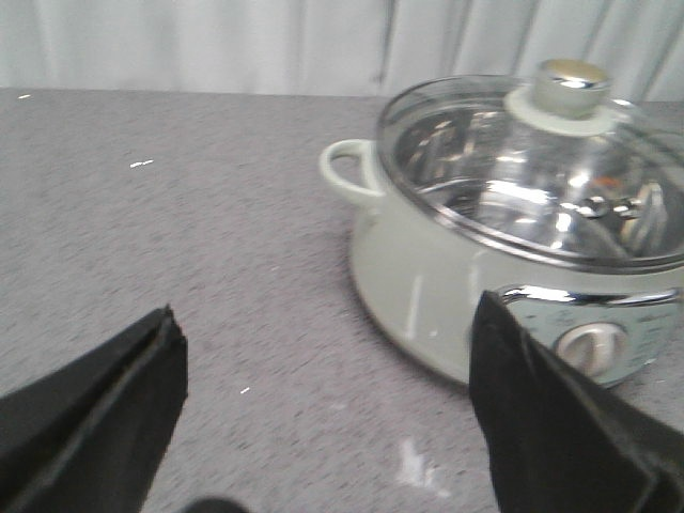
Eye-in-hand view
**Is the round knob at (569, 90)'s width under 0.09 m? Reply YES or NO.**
YES

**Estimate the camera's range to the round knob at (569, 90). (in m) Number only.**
0.318

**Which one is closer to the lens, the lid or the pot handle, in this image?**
pot handle

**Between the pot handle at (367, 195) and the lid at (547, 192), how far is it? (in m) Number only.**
0.195

